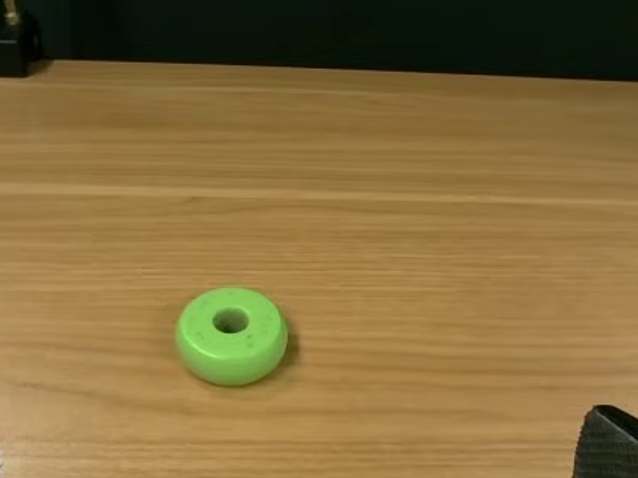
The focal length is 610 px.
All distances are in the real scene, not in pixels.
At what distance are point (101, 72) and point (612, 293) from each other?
462 millimetres

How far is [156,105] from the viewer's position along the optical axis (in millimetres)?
507

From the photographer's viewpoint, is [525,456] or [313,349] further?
[313,349]

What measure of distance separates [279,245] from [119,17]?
0.414 metres

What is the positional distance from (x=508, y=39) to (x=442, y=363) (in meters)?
0.472

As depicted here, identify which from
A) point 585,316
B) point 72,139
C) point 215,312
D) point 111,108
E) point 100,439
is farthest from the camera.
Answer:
point 111,108

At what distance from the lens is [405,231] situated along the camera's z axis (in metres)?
0.392

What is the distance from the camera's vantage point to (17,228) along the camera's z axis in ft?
1.180

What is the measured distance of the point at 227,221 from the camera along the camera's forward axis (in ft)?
1.257

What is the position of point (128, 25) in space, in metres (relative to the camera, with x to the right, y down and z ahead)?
(-0.210, -0.235, 0.645)

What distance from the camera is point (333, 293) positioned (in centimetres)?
33.9

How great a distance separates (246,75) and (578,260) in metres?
0.340

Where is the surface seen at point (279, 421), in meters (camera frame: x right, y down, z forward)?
(-0.018, 0.081, 0.270)

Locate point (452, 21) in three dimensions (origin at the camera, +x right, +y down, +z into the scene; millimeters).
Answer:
(141, -233, 646)

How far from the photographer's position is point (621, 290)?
0.363 metres

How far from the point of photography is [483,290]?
0.352 m

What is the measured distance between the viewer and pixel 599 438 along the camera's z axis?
9.1 cm

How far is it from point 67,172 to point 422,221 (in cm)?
24.7

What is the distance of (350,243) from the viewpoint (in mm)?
376

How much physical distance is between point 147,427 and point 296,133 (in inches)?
11.22

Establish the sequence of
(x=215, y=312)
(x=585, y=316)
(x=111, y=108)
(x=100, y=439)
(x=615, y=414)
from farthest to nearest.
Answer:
1. (x=111, y=108)
2. (x=585, y=316)
3. (x=215, y=312)
4. (x=100, y=439)
5. (x=615, y=414)

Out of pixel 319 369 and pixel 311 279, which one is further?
pixel 311 279

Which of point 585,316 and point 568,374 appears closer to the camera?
point 568,374
